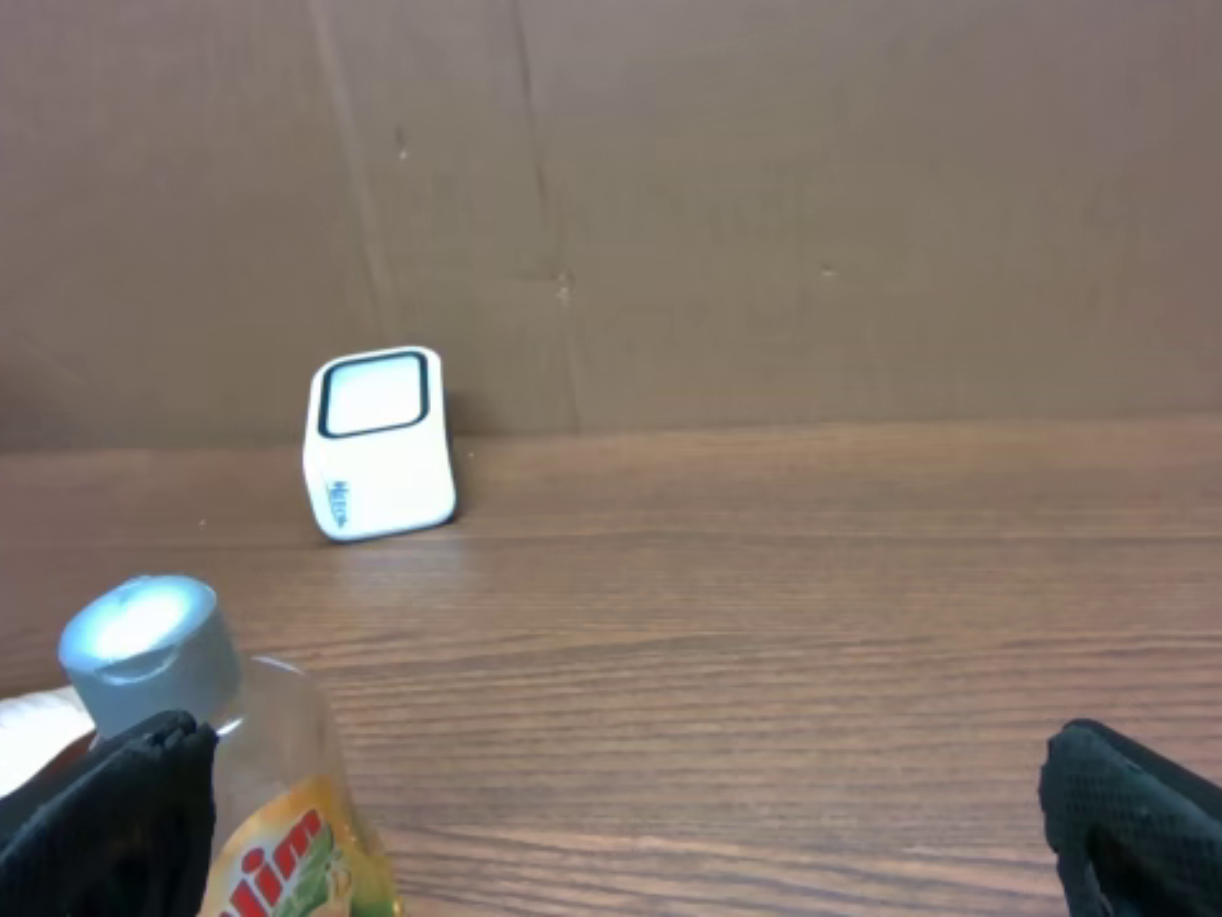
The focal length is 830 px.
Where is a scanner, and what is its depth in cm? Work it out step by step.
Location: (383, 444)
Opposite edges: (303, 453), (447, 435)
Apparent size = √((447 − 303)² + (453 − 435)²) = 145 px
Physical size ≈ 8.9 cm
Distance from the camera = focal length × physical size ÷ apparent size = 830 × 8.9 ÷ 145 = 50.9 cm
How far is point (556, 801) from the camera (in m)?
0.325
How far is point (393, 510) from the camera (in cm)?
53.0
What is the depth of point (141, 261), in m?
0.661
